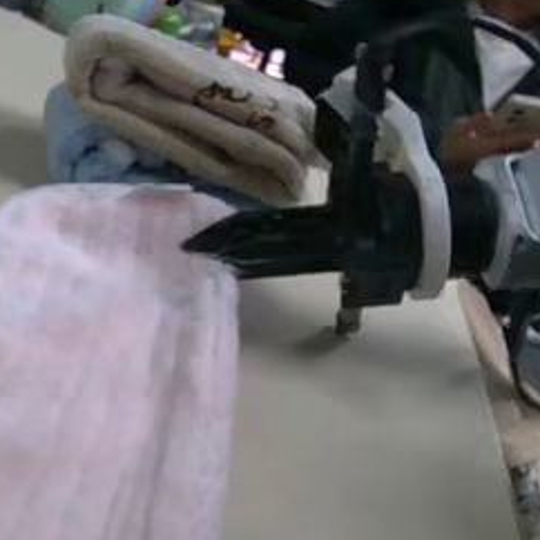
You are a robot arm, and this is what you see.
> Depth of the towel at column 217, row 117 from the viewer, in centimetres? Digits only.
47.1
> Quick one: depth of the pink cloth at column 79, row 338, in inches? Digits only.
13.2
